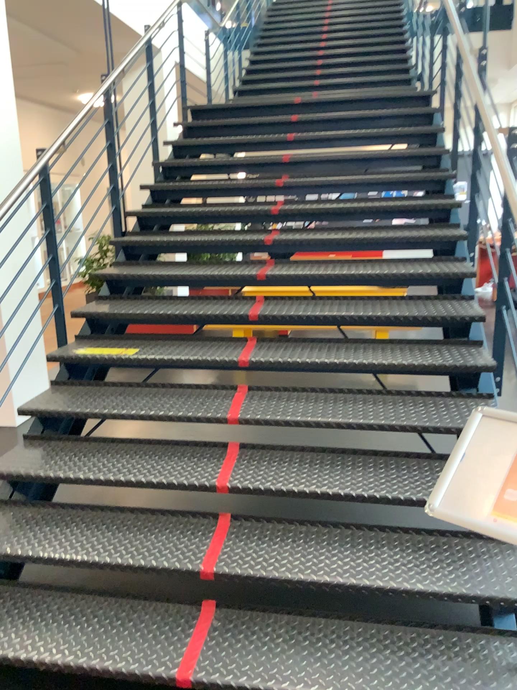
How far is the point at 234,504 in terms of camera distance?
2270 millimetres

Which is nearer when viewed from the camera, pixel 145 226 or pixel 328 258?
pixel 328 258

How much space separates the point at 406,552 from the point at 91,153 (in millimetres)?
2820

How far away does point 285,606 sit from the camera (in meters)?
2.29

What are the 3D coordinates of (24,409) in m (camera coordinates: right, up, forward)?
(-1.06, -0.33, 2.61)

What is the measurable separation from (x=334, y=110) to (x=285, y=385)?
9.07 ft

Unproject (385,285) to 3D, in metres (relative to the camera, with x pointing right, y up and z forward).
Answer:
(0.66, 0.27, 2.97)

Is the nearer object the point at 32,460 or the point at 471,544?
the point at 471,544

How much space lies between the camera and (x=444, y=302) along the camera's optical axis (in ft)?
9.43

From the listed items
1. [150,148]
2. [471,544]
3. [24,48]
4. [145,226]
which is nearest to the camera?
[471,544]

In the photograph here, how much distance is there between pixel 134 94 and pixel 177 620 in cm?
352

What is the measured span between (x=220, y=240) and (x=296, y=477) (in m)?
1.72

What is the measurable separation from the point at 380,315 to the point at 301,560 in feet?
4.36

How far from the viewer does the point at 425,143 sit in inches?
161

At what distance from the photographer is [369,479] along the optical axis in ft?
7.31

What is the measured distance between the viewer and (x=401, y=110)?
4.28 m

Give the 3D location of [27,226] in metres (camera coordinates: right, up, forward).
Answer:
(-1.63, 0.78, 4.04)

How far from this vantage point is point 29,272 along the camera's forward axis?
4.16 m

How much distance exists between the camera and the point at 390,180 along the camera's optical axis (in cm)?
395

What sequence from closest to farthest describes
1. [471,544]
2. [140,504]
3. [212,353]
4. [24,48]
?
1. [471,544]
2. [140,504]
3. [212,353]
4. [24,48]

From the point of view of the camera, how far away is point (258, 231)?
11.6ft

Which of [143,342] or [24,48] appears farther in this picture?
[24,48]

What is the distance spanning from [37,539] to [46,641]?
1.30 ft
